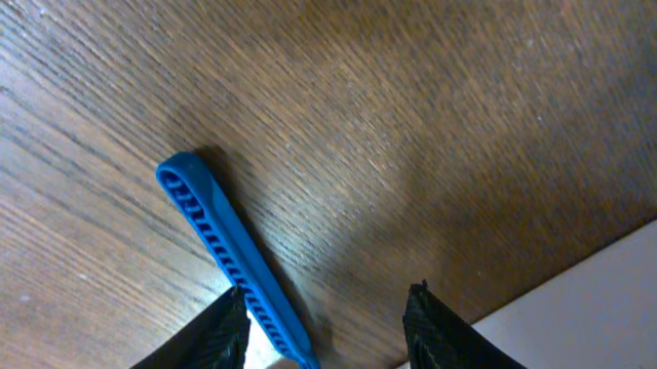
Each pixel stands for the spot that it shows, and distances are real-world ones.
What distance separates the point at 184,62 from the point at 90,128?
3.3 cm

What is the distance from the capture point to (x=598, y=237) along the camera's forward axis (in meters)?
0.128

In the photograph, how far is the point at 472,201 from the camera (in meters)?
0.116

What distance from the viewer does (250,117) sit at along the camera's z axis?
9.6 cm

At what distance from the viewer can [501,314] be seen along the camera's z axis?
0.427ft

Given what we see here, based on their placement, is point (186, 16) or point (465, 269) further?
point (465, 269)

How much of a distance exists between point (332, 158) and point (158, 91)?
5.2cm

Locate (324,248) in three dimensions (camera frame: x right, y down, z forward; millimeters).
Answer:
(-2, 22, 116)

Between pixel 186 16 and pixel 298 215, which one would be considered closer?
pixel 186 16

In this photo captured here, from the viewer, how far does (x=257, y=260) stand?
0.107 metres

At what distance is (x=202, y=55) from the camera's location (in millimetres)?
88

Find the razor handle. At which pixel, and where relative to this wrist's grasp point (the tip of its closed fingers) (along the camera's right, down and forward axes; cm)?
(231,241), offset (-2.8, -1.7, 0.2)

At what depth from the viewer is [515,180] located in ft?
0.376

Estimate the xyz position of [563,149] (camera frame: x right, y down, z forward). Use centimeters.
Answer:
(7.9, -1.2, 11.2)

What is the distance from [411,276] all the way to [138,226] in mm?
96

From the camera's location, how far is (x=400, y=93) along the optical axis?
0.098 metres

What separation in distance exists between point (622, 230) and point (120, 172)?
0.587ft
